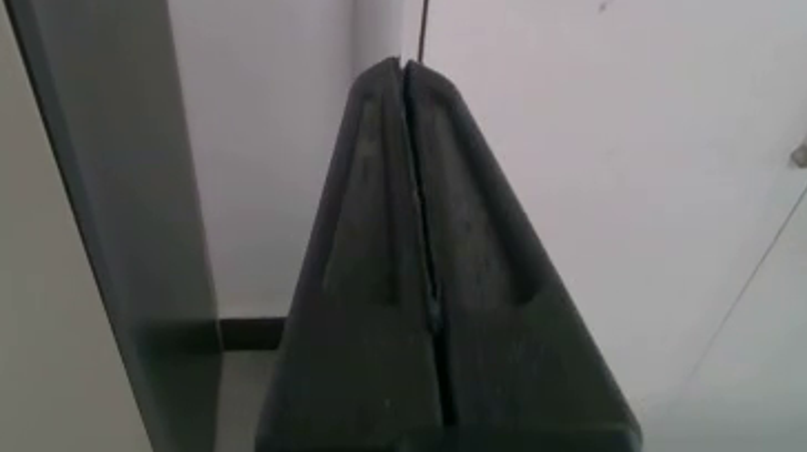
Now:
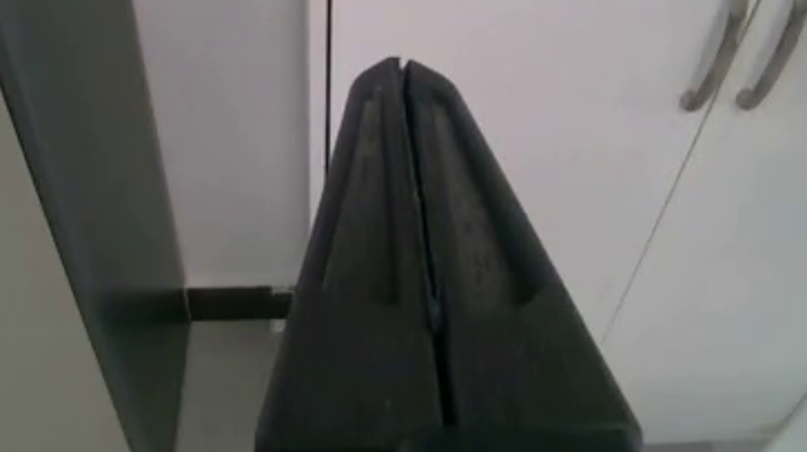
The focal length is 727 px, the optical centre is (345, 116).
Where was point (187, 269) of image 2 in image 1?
[220, 299]
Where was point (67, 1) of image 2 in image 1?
[115, 43]
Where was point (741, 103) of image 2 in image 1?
out of view
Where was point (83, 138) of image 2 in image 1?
[130, 188]
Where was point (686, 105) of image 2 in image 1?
[799, 160]
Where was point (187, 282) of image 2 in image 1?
[220, 312]
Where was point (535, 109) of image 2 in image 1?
[631, 166]
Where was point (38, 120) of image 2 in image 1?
[89, 182]
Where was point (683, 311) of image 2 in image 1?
[763, 362]
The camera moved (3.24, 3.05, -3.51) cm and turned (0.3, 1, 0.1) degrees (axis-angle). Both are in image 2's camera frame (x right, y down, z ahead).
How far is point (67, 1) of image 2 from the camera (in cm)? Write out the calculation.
Same point in image 1: (115, 43)
Lens distortion: small
With the camera's turn undone = (115, 43) rotated by (-0.3, -1, -0.1) degrees = (101, 47)
Shift in y = 47 - 1 = 46 px
Pixels from centre = 47 - 116 = -69 px
Depth = (focal length * move down - pixels from centre * move ahead) / shift = (727 * 3.05 - (-69) * (-3.51)) / 46 = (2217.35 - 242.19) / 46 = 1975.16 / 46 = 42.9 cm
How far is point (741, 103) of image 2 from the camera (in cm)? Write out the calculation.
Same point in image 1: out of view, so can't triangulate
Depth ≈ 40.5 cm
